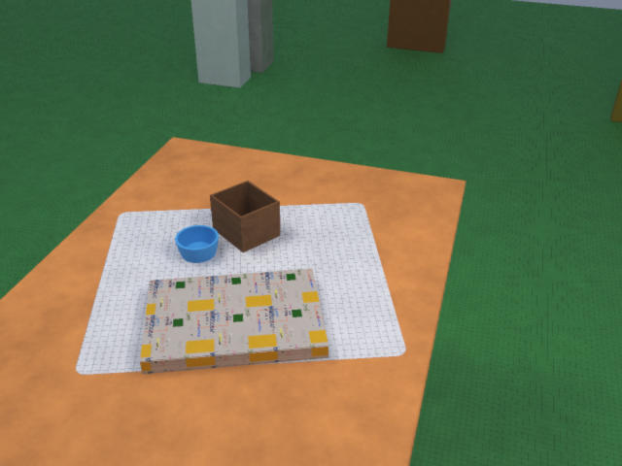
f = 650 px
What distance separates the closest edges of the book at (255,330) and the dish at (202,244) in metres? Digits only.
0.057

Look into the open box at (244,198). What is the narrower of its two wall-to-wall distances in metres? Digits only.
0.070

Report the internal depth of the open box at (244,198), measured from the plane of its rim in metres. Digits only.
0.064

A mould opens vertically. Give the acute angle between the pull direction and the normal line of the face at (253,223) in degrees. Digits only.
90

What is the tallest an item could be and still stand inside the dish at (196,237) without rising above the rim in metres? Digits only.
0.027

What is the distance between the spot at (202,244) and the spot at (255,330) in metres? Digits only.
0.247

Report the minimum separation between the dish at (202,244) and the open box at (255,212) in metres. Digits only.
0.020

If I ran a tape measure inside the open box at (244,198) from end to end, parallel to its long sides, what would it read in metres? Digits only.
0.082

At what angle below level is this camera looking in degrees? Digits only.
35

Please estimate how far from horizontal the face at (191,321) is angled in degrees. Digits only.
0

